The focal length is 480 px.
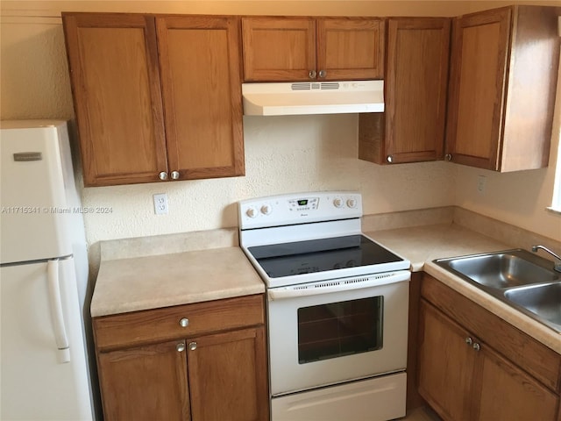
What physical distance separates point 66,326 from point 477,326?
5.44 ft

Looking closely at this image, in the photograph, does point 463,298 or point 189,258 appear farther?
point 189,258

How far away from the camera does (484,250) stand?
98.3 inches

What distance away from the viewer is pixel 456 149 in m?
2.48

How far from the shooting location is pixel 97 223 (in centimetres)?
243

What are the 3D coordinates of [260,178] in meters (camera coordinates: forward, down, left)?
(2.62, -0.18, 0.11)

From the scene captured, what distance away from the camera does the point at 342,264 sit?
92.7 inches

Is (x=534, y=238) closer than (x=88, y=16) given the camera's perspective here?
No

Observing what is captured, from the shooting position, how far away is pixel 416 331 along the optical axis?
2455 mm

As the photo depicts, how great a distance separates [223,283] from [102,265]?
26.8 inches

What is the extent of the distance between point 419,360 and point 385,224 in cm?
81

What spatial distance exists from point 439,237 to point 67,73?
6.96 feet

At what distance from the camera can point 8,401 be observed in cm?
185

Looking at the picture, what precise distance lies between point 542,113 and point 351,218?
1.10 meters

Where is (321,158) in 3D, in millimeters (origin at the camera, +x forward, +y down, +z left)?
(2701, -294, -230)

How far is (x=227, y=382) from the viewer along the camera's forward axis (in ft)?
7.22

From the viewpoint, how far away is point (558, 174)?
227 cm

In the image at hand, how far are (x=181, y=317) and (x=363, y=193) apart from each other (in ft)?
4.35

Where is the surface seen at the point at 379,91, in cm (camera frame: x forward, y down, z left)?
(235, -58, -49)

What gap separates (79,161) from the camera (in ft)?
7.57

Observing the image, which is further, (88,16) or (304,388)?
(304,388)
